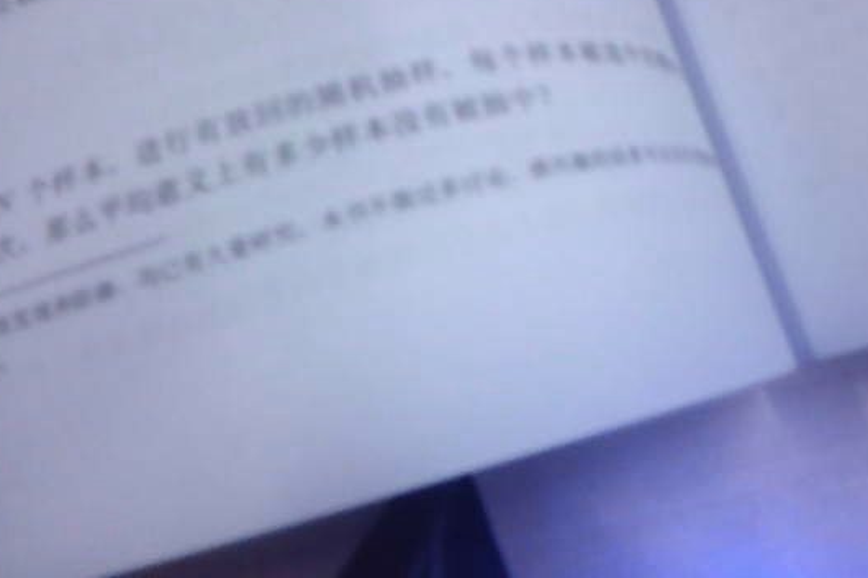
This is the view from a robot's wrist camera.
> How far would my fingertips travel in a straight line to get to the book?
4.5cm
